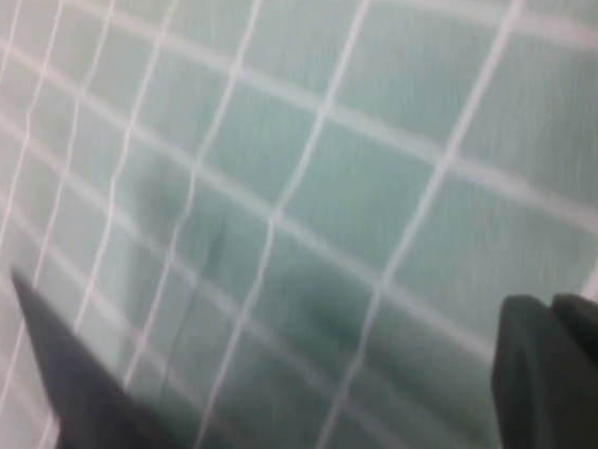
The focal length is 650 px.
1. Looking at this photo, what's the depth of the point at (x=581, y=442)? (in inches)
2.8 in
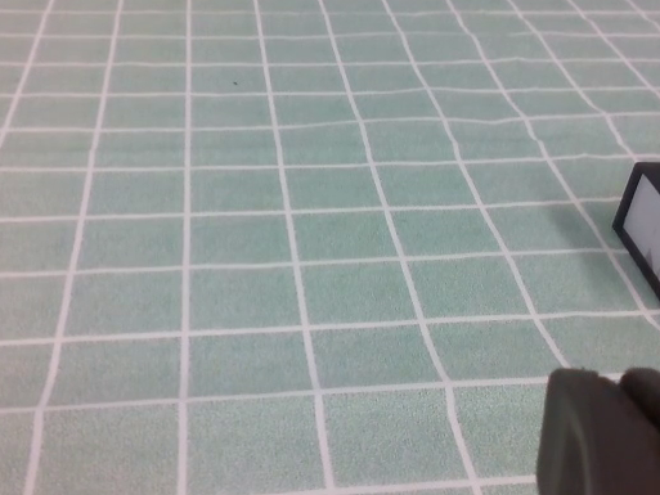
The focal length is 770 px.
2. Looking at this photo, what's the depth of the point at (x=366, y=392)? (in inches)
11.3 in
